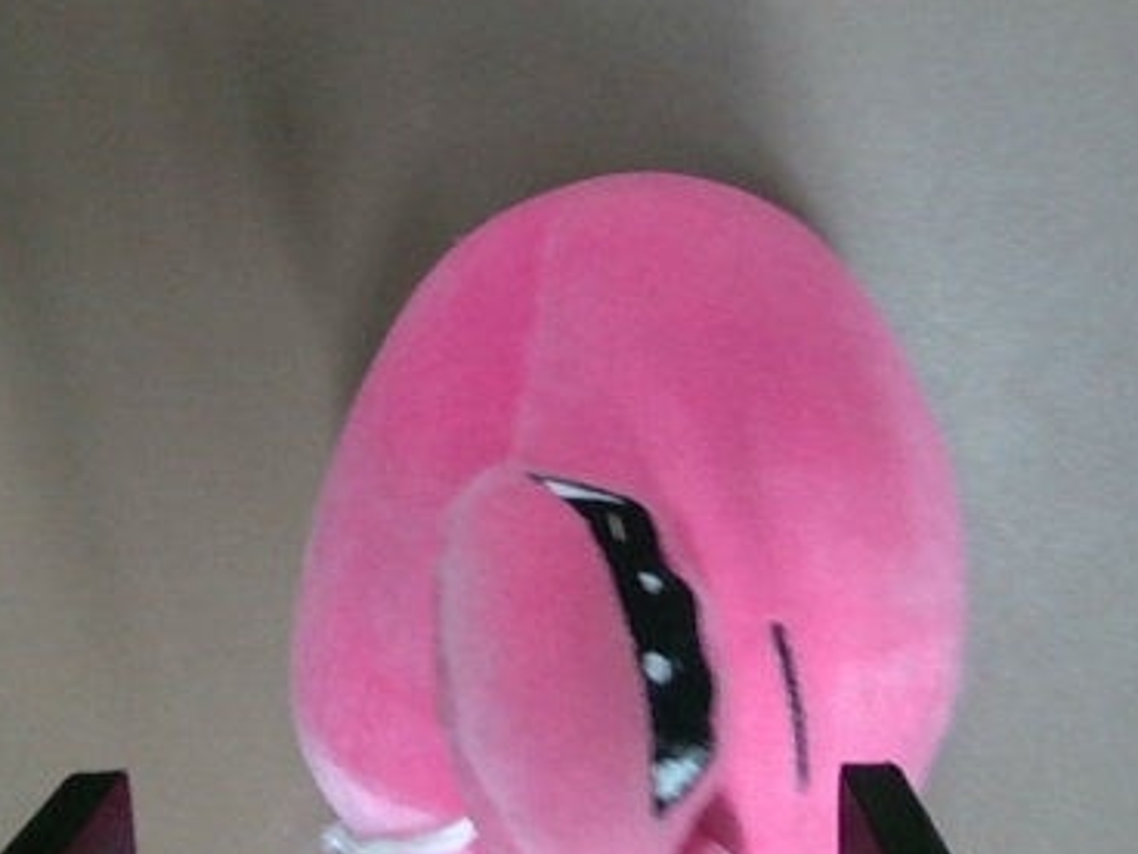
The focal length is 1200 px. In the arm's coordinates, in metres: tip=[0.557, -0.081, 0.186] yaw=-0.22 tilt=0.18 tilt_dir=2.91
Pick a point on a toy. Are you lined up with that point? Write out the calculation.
Toy: at (638, 564)
Spot straight below the gripper: (488, 787)
Error right in the image ≈ 0.017 m
Error up in the image ≈ 0.023 m
Image right, in the arm's axes = (cos(yaw), sin(yaw)) = (cos(-0.22), sin(-0.22)) = (0.976, -0.218)
Image up, in the arm's axes = (-sin(yaw), cos(yaw)) = (0.218, 0.976)
Move = error right * image right + error up * image up = 0.017 * (0.976, -0.218) + 0.023 * (0.218, 0.976) = (0.022, 0.019) m
Goal = tip + move = (0.557, -0.081) + (0.022, 0.019) = (0.579, -0.062) m
Distance to move = sqrt(0.022^2 + 0.019^2) = 0.029 m
Lined up (within 0.02 m)? 0.029 >= 0.02, so no
